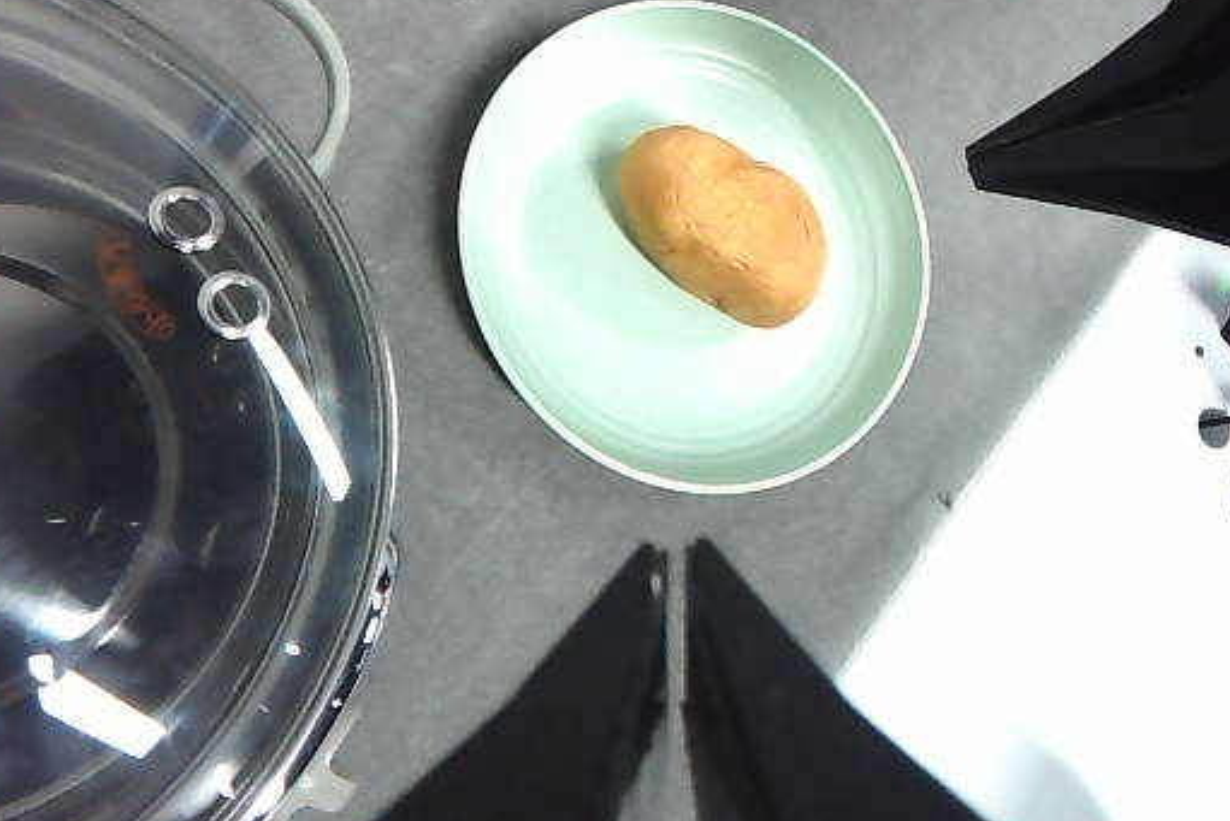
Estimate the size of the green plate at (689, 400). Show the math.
True size ~ 20.3 cm
Edges: (580, 20), (806, 472)
Size in pixels = sqrt((806 - 580)**2 + (472 - 20)**2) = 505 px
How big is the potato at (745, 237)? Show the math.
True size ~ 9.3 cm
Edges: (618, 164), (818, 280)
Size in pixels = sqrt((818 - 618)**2 + (280 - 164)**2) = 231 px
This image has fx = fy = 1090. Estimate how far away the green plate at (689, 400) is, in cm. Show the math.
Depth = focal length * true size / size in pixels = 1090 * 20.3 / 505 = 43.8 cm
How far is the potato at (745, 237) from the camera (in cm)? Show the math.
Depth = focal length * true size / size in pixels = 1090 * 9.3 / 231 = 43.9 cm
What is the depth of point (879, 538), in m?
0.465
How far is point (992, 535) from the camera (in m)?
0.484
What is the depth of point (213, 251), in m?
0.253
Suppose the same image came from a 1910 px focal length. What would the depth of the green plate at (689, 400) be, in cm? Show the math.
Depth = focal length * true size / size in pixels = 1910 * 20.3 / 505 = 76.8 cm
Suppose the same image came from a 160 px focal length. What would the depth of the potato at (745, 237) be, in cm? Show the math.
Depth = focal length * true size / size in pixels = 160 * 9.3 / 231 = 6.4 cm
